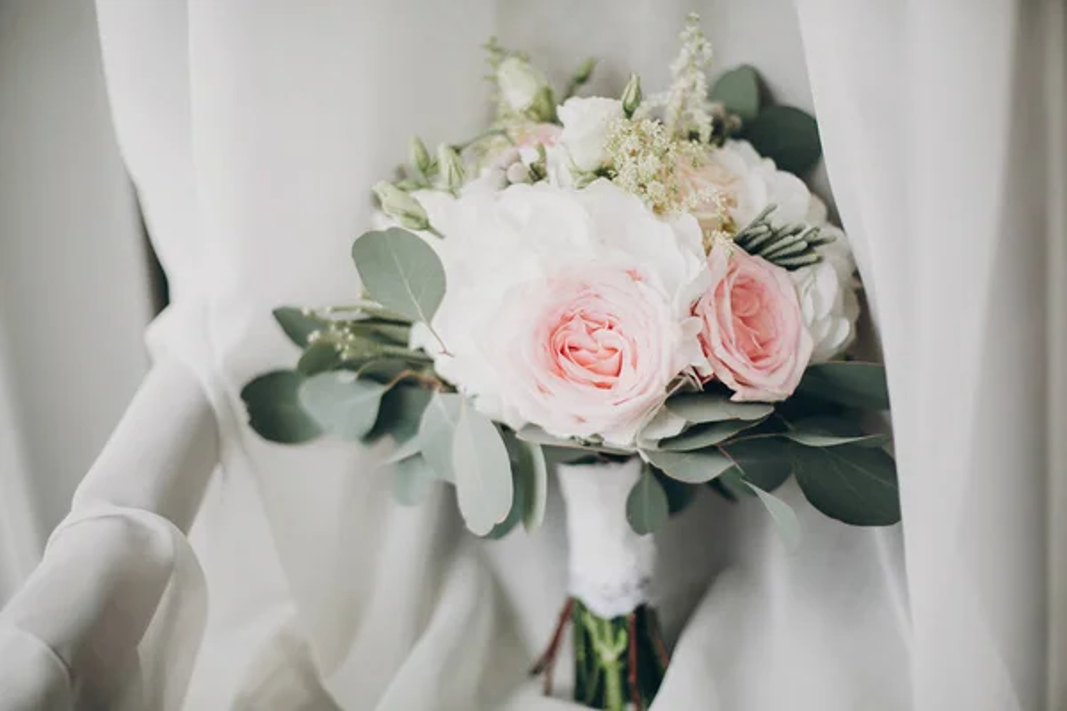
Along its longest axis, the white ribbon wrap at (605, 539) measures 0.099 meters.
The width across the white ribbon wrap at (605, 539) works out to 0.052 meters.
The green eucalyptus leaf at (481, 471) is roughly 0.031 meters across.
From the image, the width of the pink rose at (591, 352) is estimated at 0.098 meters.
